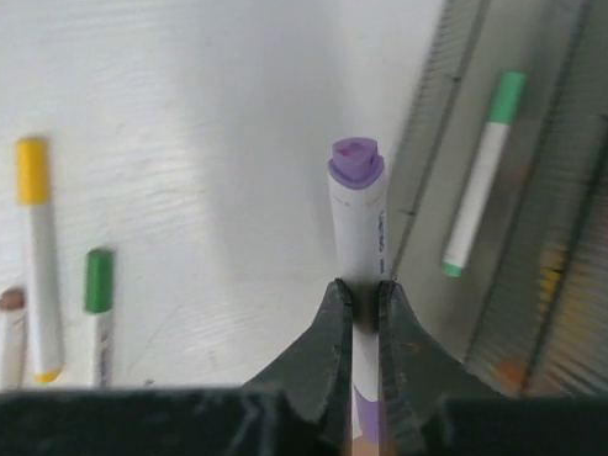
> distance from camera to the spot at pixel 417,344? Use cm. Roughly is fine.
~9cm
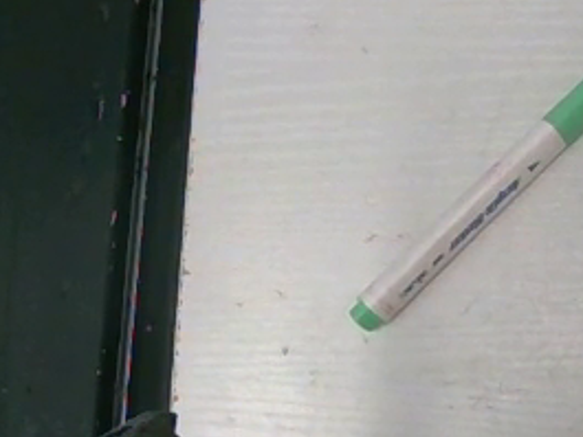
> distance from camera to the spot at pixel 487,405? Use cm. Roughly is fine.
~31cm
